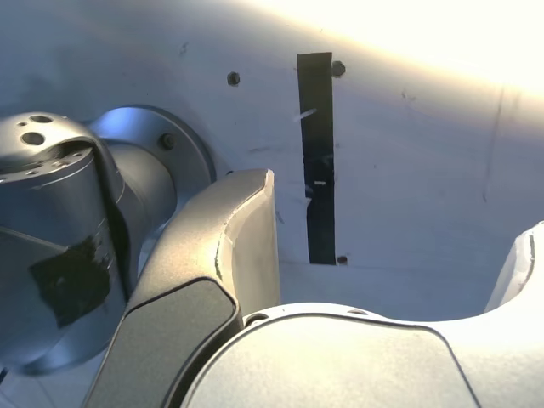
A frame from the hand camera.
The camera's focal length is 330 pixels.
Q: the straight black tape strip how wide
Answer in cm.
A: I'd estimate 2.0 centimetres.
Q: How long is the straight black tape strip, as best you can tell? Answer in cm.
A: 15.0 centimetres or so.
Q: How far from the camera would you say the straight black tape strip is? Answer in cm.
A: Roughly 22.1 centimetres.
